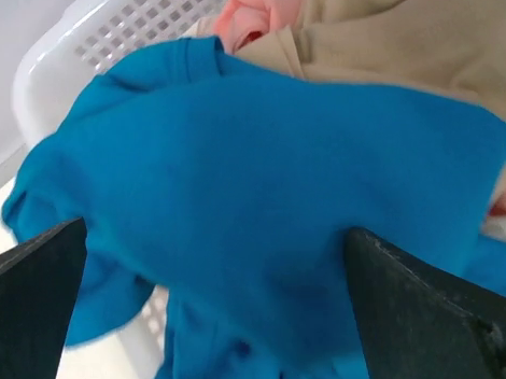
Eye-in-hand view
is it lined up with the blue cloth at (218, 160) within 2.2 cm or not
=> yes
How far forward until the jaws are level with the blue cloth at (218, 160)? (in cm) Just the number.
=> 4.2
